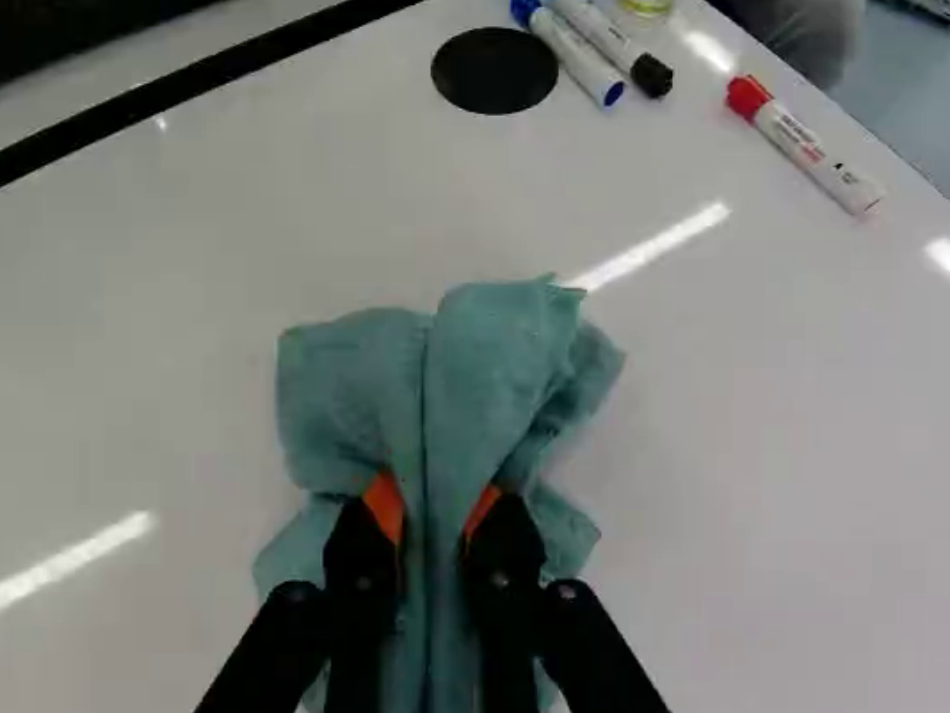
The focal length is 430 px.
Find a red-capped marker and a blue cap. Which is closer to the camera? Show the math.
Red-capped marker: pixel (808, 143), depth ~ 26.2 cm
Blue cap: pixel (523, 6), depth ~ 30.9 cm
Compare the depths: 26.2 < 30.9
Closer: red-capped marker
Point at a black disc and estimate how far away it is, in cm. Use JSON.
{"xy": [497, 70], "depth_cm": 30.1}
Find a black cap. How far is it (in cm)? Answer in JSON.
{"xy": [653, 77], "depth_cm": 28.1}
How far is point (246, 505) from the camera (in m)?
0.21
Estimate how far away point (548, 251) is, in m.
0.26
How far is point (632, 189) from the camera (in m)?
0.27
